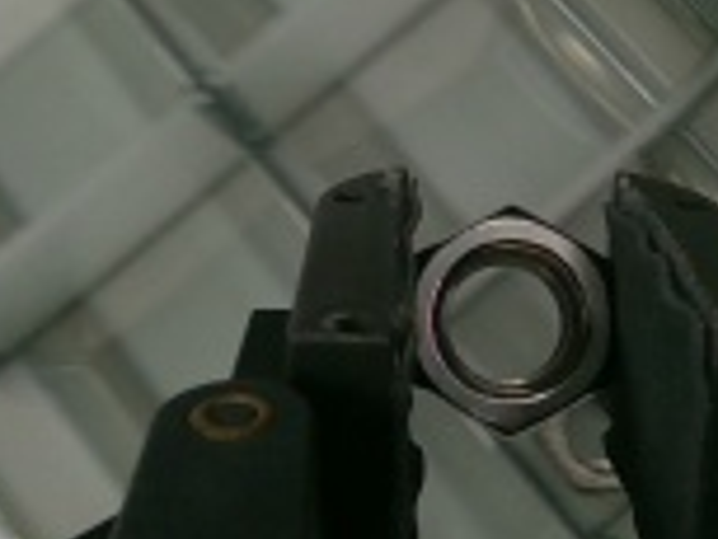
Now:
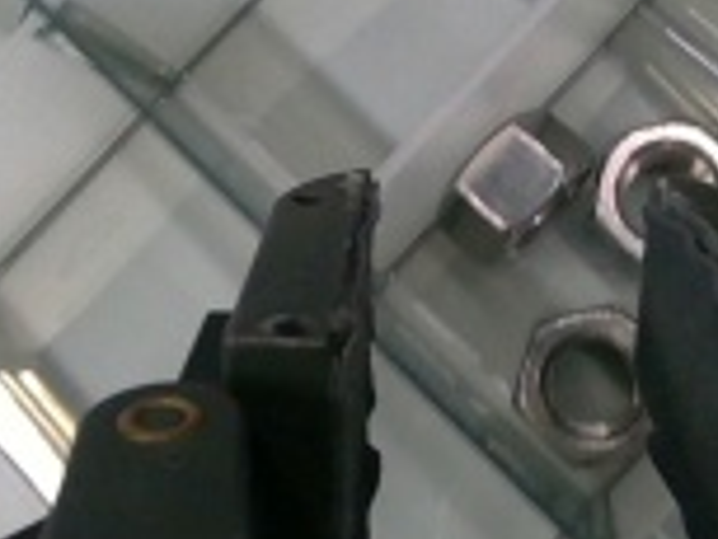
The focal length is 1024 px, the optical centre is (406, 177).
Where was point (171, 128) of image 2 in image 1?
[267, 177]
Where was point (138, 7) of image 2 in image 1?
[269, 85]
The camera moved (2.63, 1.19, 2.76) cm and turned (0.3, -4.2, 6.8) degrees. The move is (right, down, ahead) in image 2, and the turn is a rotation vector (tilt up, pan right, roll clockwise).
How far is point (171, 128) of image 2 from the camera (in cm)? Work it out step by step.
Same point in image 1: (267, 177)
Lens distortion: small
With the camera's turn undone = (267, 177) rotated by (-0.3, 4.2, -6.8) degrees = (344, 194)
Disparity in x = 344 - 171 = 173 px
Pixels from centre = 344 - 406 = -62 px
Depth = (focal length × move right - pixels from centre × move ahead) / disparity = (1024 × 2.63 - (-62) × 2.76) / 173 = (2693.12 - (-171.12)) / 173 = 2864.24 / 173 = 16.6 cm
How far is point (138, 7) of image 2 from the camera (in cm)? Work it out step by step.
Same point in image 1: (269, 85)
Lens distortion: small
With the camera's turn undone = (269, 85) rotated by (-0.3, 4.2, -6.8) degrees = (335, 103)
Disparity in x = 335 - 138 = 197 px
Pixels from centre = 335 - 406 = -71 px
Depth = (focal length × move right - pixels from centre × move ahead) / disparity = (1024 × 2.63 - (-71) × 2.76) / 197 = (2693.12 - (-195.96)) / 197 = 2889.08 / 197 = 14.7 cm
